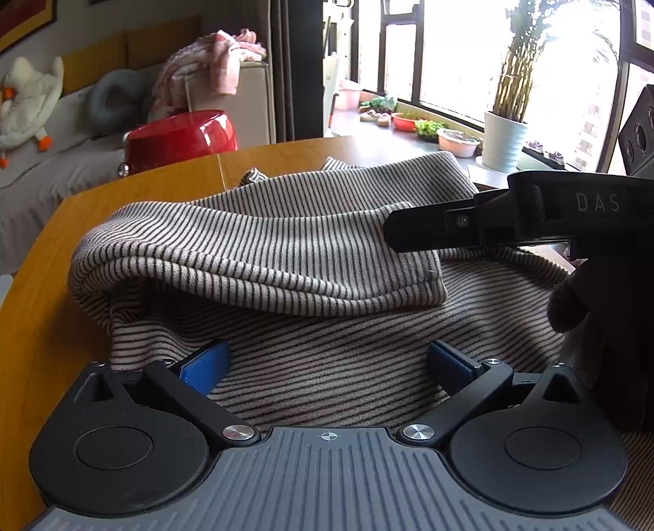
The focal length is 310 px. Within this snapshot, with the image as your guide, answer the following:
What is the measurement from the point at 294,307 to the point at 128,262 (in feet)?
0.286

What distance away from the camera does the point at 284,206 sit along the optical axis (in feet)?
0.742

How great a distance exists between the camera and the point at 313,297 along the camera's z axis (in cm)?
15.4

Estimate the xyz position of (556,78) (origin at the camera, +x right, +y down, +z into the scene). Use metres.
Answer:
(1.442, -1.211, 1.223)

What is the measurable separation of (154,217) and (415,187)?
0.699ft

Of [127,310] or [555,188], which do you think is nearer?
[555,188]

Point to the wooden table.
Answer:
(41, 327)

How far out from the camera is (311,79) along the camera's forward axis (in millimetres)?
1258

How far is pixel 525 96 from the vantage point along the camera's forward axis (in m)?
1.363

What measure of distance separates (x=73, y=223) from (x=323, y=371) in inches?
14.12

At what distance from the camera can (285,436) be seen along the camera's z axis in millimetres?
60

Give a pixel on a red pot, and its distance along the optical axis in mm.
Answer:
[180, 137], 490 mm

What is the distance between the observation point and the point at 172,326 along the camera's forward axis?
15.6cm

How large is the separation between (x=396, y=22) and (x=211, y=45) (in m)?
2.890

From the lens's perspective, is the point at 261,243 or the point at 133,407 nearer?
the point at 133,407

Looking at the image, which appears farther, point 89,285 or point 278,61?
point 278,61

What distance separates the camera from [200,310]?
0.535 feet

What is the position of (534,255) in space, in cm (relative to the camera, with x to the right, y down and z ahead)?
(15.6, -1.1, 19.4)

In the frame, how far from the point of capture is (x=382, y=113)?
2.799 metres
